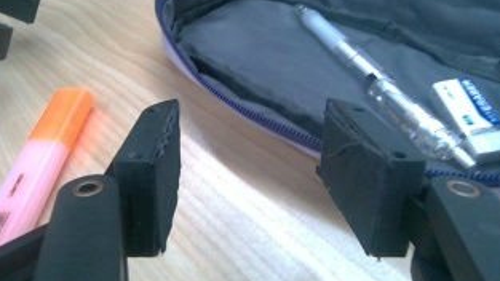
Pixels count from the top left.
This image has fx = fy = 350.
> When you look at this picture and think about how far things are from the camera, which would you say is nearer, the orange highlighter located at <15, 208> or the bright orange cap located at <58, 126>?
It's the orange highlighter.
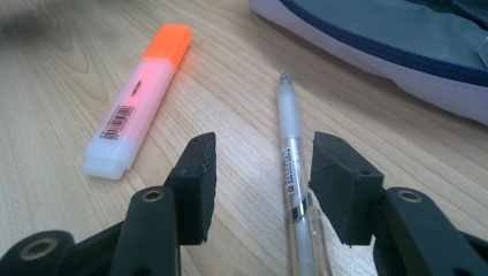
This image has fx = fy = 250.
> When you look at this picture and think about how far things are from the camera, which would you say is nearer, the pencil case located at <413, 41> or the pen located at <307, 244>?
It's the pen.
